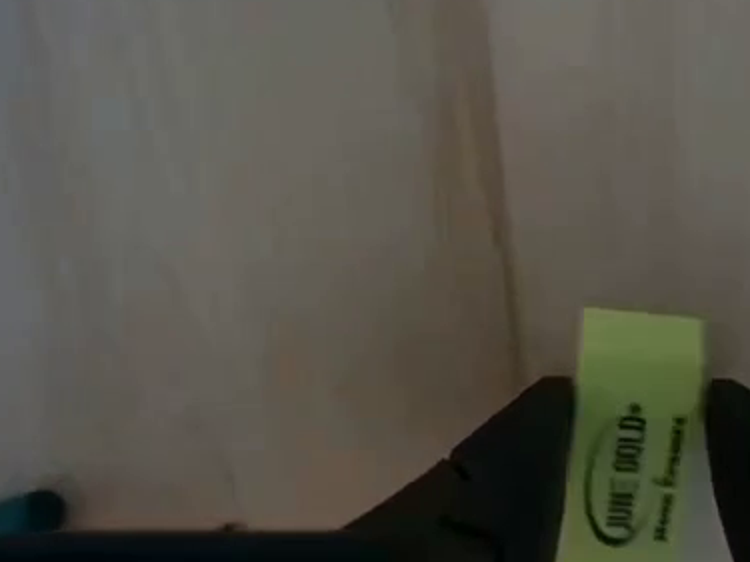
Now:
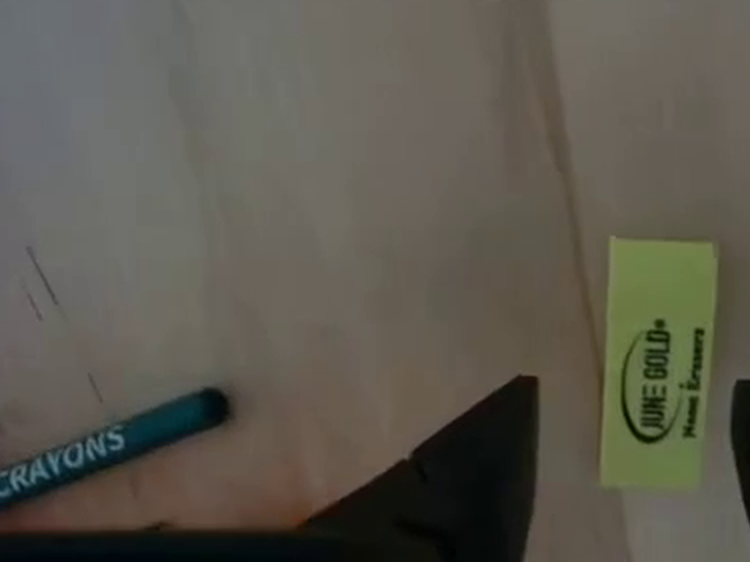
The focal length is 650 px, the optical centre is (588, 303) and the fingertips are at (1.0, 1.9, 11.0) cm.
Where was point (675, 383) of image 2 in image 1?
[648, 478]
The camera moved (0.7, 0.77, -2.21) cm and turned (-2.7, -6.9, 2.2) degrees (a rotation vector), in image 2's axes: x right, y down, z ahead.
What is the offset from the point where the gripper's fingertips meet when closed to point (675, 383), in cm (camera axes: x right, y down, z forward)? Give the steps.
In image 1: (648, 478)
Lens distortion: small
With the camera's turn undone = (648, 478) rotated by (2.7, 6.9, -2.2) degrees = (733, 445)
Shift in y = 445 - 383 = 62 px
Pixels from centre = 445 - 303 = 142 px
Depth = (focal length * move down - pixels from centre * move ahead) / shift = (650 * 0.77 - 142 * (-2.21)) / 62 = (500.5 - (-313.82)) / 62 = 814.32 / 62 = 13.1 cm
Right of the camera = (x - centre x) * depth / focal length = (675 - 588) * 13.1 / 650 = 1.8 cm
Down from the camera = (y - centre y) * depth / focal length = (383 - 303) * 13.1 / 650 = 1.6 cm
From the fingertips = (right, down, depth) - fingertips = (1.8, 1.6, 13.1) - (1.0, 1.9, 11.0) = (0.8, -0.3, 2.1) cm
Is that point where the fingertips would close? no
